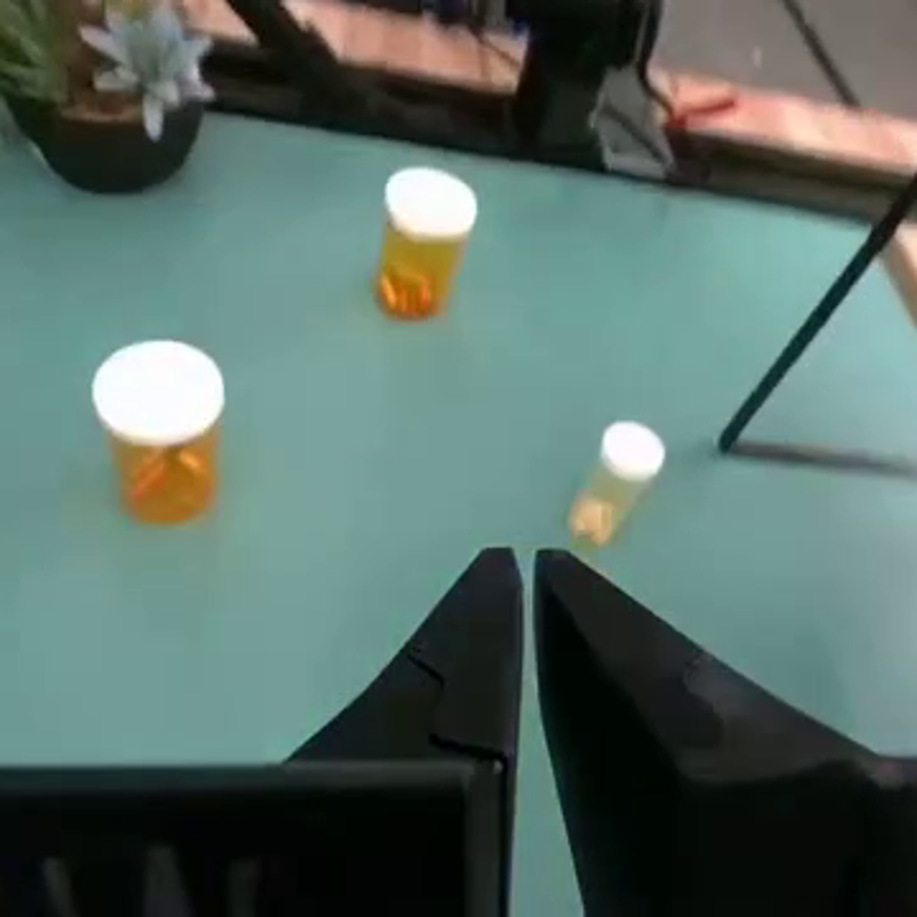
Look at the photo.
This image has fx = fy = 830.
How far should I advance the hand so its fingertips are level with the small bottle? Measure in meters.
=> 0.227 metres.
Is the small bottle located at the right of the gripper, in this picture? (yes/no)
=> Yes.
